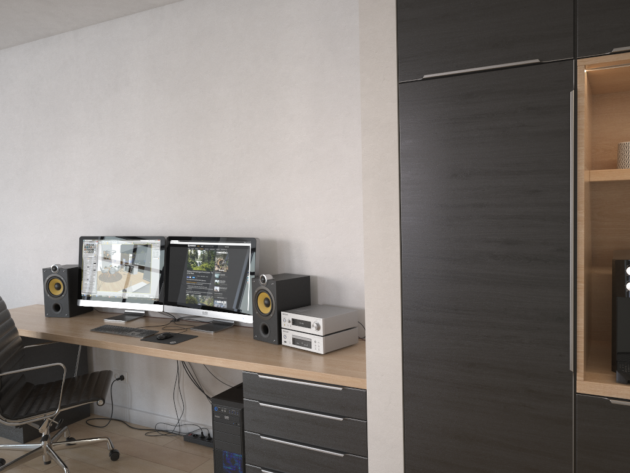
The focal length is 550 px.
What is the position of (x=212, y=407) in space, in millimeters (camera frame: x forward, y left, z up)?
(2637, 495, -825)

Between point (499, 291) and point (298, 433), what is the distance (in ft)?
3.53

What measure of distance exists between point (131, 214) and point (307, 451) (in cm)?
204

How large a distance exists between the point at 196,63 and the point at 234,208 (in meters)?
0.90

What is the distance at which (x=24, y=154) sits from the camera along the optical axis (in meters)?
4.13

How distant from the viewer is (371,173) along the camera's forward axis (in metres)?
2.12

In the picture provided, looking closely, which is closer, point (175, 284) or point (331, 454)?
point (331, 454)

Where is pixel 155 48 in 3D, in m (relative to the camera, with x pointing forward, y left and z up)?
(3.42, 1.00, 1.18)

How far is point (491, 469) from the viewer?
197 cm

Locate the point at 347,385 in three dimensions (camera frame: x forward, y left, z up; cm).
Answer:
(223, -13, -61)

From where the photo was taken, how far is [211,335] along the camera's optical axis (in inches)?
118

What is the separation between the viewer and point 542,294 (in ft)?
6.05

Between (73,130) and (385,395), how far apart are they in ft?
9.65

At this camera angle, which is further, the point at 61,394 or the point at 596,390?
the point at 61,394

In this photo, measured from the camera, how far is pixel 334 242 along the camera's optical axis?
2.89 meters

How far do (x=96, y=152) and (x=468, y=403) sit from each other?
2945 mm

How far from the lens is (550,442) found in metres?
1.86

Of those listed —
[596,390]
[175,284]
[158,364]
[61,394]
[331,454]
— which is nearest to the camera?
[596,390]

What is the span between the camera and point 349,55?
278 centimetres

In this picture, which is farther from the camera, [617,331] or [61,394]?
[61,394]

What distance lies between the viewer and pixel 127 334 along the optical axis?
3045 millimetres

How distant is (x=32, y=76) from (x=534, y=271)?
12.5 ft

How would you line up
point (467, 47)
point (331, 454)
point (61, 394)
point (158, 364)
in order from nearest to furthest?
point (467, 47), point (331, 454), point (61, 394), point (158, 364)
